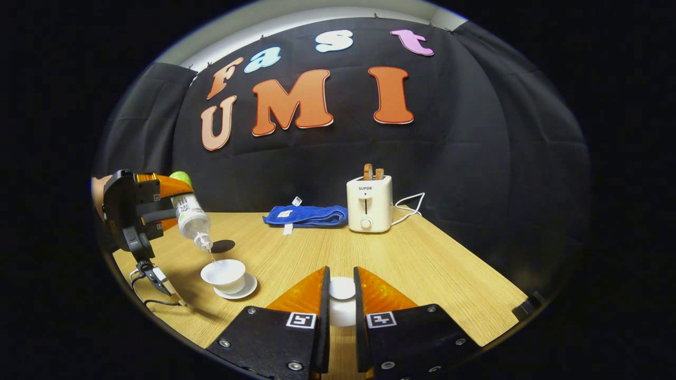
The extra depth of the spot at pixel (469, 132) over the spot at pixel (432, 273) is 23.5 cm.
The extra depth of the spot at pixel (236, 107) over the spot at pixel (471, 224) is 8.8 cm.
The extra depth of the spot at pixel (437, 220) over the spot at pixel (416, 299) is 43.7 cm.
In camera coordinates, the spot at pixel (310, 154) has a depth of 66.2 cm.
As the crow flies, the spot at pixel (310, 154) to the spot at pixel (471, 224) is 75.7 cm.
In the real scene, the spot at pixel (236, 107) and the spot at pixel (437, 220) are separated by 112.0 cm, point to point.
